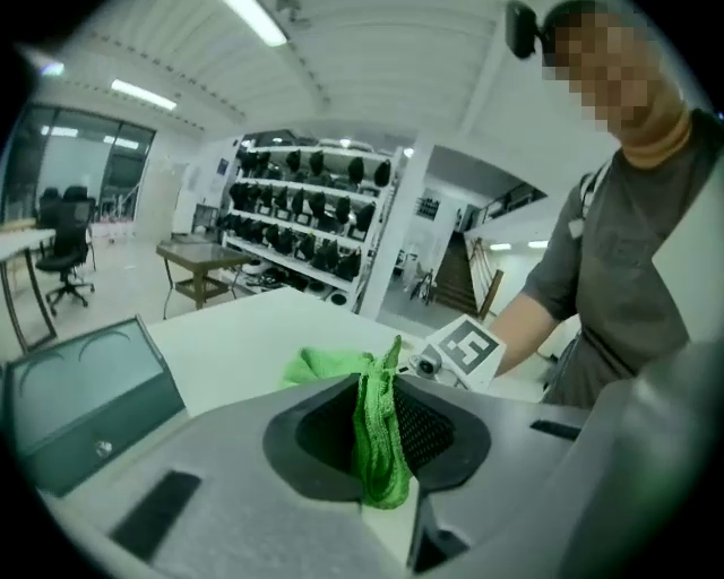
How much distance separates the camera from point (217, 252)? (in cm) 116.7 centimeters
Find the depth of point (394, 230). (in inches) 75.6 inches
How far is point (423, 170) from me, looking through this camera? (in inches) 69.8 inches
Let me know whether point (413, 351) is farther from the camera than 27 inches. no
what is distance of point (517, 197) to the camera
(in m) 3.267 meters
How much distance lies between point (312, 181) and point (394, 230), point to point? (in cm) 105.5 centimeters
